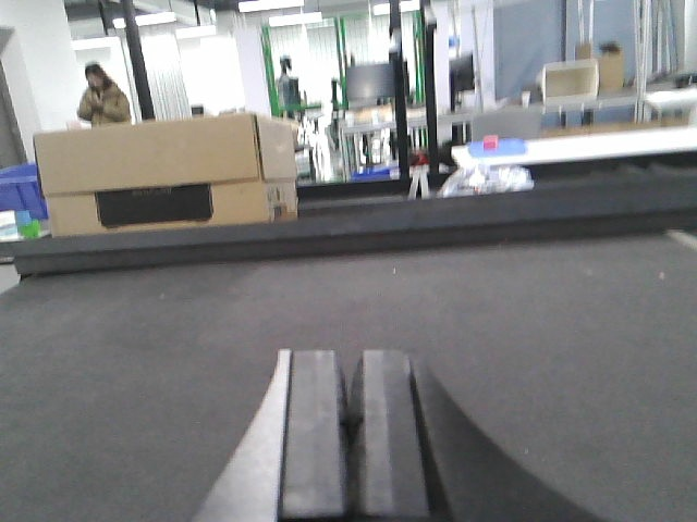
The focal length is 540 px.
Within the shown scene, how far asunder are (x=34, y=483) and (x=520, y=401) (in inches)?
17.90

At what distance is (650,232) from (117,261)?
1.02 metres

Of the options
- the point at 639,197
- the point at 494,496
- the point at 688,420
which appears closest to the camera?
the point at 494,496

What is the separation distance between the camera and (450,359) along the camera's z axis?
2.017 ft

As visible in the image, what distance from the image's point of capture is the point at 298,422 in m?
0.09

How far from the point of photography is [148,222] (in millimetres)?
1104

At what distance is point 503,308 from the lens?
28.68 inches

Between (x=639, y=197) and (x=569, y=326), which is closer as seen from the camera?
(x=569, y=326)

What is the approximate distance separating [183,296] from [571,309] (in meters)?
0.60

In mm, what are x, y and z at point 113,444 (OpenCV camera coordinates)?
(-229, 199, 537)

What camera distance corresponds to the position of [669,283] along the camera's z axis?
74.2 centimetres

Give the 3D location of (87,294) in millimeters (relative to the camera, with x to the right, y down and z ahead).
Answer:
(-469, 93, 990)

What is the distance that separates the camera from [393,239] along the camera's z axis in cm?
102.3

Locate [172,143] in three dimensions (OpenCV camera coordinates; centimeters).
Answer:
(-33.7, -19.5, 105.4)

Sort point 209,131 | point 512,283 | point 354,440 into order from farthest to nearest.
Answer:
point 209,131 → point 512,283 → point 354,440

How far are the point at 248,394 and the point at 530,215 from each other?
0.61 meters

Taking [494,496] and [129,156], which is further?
[129,156]

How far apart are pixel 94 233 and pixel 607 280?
0.96m

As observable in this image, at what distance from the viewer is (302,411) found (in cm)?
9.3

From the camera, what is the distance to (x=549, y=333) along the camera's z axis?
649 mm

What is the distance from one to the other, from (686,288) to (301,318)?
52.1cm

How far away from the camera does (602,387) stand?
0.53 metres

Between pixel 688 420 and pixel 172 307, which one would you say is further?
pixel 172 307
